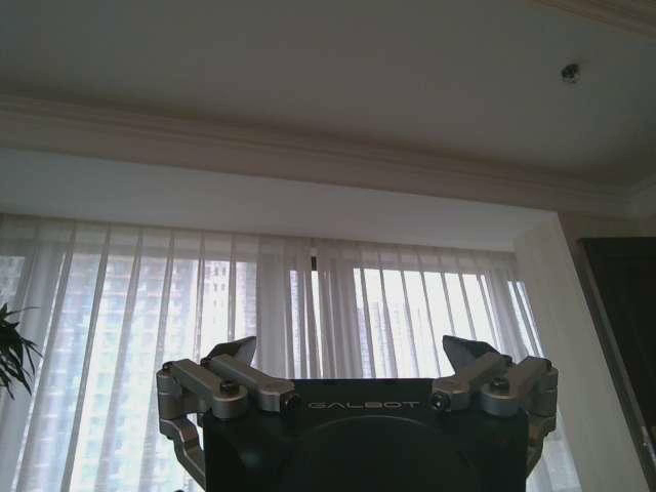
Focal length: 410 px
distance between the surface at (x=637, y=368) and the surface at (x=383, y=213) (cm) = 151
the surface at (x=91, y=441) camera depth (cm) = 203
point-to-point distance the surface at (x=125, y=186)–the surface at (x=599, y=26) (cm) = 215
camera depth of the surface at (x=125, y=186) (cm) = 198
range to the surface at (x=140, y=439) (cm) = 210
